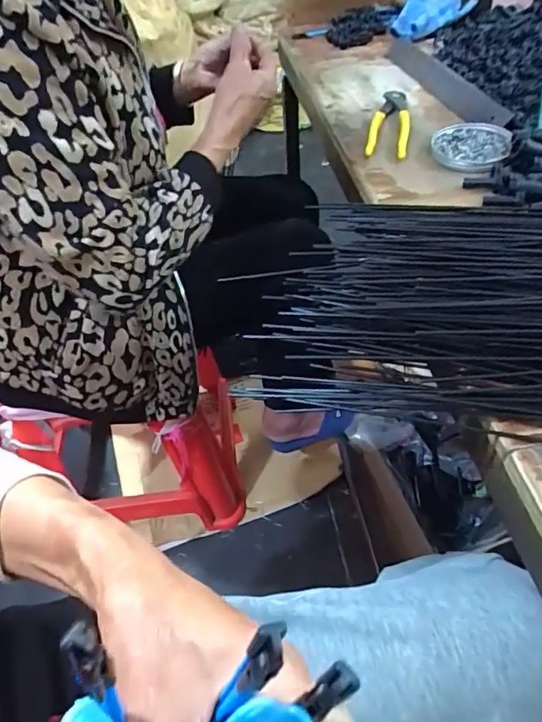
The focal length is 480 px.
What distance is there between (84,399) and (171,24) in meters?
1.59

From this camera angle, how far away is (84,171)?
1.417ft

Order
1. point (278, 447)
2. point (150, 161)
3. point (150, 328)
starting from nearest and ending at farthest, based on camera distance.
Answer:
point (150, 161) < point (150, 328) < point (278, 447)

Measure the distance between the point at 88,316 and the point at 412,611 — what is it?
459 mm

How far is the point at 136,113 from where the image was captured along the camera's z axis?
0.51 metres

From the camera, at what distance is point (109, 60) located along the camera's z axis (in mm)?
474

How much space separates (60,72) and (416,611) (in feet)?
1.62

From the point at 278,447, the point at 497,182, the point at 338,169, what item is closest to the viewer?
the point at 497,182

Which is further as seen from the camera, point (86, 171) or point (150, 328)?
point (150, 328)

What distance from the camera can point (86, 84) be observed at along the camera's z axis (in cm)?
42.4

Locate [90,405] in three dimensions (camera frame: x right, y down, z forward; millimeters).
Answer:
(-247, 61, 656)

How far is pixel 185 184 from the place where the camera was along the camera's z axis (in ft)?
1.71

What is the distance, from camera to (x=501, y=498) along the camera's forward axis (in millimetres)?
810

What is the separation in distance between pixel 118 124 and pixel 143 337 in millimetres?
250

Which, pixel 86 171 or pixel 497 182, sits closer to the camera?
pixel 86 171

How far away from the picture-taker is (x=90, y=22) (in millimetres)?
440

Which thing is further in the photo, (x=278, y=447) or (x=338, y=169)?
(x=278, y=447)

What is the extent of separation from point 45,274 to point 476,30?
2.394 ft

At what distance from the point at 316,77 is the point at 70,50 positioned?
46.6 centimetres

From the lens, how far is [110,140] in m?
0.46

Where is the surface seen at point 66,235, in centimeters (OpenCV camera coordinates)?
(-19.1, -11.7, 44.6)

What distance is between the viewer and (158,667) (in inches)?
7.15

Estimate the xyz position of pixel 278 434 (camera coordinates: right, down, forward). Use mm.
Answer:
(16, 147, 950)
